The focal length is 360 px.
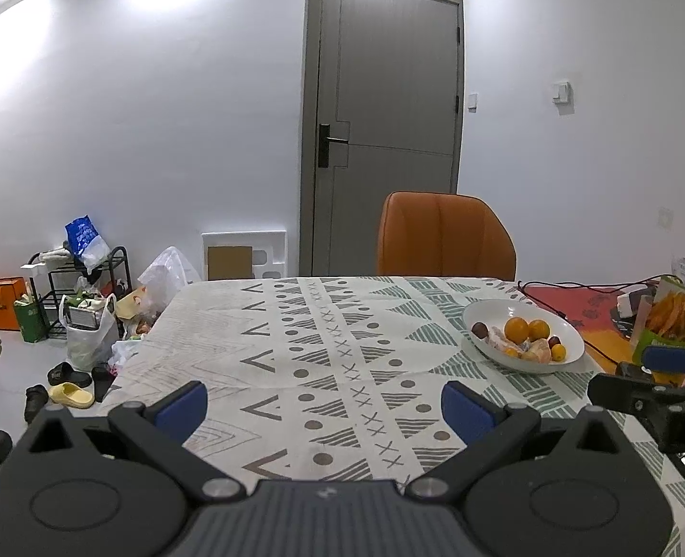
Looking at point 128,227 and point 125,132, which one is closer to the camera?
point 125,132

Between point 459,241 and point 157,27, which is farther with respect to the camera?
point 157,27

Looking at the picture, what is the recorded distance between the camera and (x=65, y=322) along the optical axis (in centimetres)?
142.3

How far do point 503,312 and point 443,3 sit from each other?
203.0cm

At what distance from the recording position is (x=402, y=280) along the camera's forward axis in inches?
29.88

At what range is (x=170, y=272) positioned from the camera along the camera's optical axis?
1641 mm

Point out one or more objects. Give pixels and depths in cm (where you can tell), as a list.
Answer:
- green snack bag (674, 315)
- white bowl (569, 337): 48.9 cm
- orange chair (445, 238): 106.8 cm

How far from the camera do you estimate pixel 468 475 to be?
0.200 ft

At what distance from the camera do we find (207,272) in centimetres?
184.5

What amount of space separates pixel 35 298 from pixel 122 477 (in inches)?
91.92

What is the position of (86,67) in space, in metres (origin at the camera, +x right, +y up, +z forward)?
(-1.425, 1.242, 1.359)

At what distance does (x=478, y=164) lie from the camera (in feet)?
5.697

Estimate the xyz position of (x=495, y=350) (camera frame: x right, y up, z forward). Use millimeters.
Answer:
(204, -93, 435)

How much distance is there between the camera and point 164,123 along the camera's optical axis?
1.600 m

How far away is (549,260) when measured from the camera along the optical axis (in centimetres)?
124.1

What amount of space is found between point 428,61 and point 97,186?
6.566ft

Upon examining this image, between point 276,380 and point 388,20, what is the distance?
200.1cm

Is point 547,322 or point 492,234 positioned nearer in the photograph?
point 547,322
